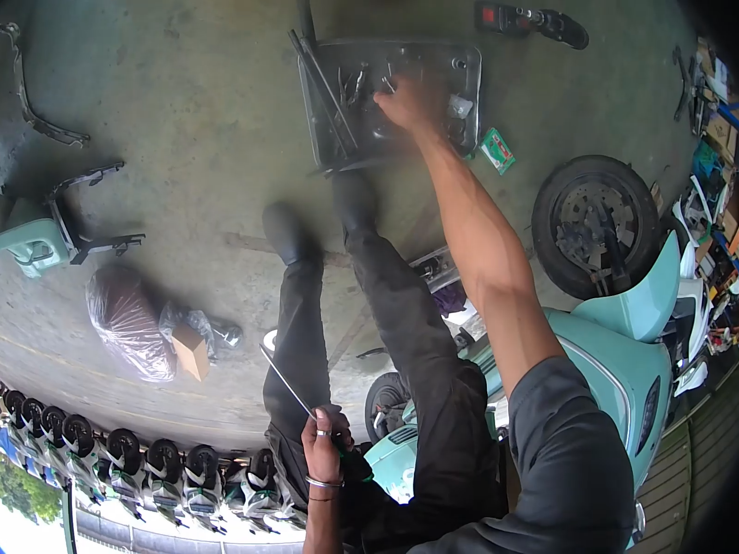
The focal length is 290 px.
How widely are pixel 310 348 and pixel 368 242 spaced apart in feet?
0.841

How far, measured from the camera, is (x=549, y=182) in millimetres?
765

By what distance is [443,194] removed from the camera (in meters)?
0.338

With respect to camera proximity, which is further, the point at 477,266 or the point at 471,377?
the point at 471,377

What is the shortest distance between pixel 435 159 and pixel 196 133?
500mm

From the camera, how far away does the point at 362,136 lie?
0.557 meters

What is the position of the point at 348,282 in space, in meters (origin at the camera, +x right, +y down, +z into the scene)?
(-0.067, 0.016, 0.922)

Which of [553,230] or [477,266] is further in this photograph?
[553,230]

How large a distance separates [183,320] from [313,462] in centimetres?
76.2

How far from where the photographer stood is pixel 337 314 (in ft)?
3.395

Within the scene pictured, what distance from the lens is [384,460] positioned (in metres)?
0.963

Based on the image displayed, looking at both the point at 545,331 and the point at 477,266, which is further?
the point at 477,266

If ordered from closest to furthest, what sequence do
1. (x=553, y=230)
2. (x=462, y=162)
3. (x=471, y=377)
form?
(x=462, y=162) → (x=471, y=377) → (x=553, y=230)

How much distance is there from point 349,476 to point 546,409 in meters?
0.353

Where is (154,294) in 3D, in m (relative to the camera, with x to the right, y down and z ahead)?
(-0.697, 0.061, 0.735)

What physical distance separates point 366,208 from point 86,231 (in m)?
0.828

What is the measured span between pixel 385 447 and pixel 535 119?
1.243 m

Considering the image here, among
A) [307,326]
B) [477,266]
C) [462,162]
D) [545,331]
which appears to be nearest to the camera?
[545,331]

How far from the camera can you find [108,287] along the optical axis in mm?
560

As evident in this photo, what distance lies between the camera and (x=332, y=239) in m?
0.806

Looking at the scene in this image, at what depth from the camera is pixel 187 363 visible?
3.004 ft

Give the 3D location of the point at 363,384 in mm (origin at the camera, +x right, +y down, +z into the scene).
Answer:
(-26, 631, 1601)

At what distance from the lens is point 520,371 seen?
210 mm
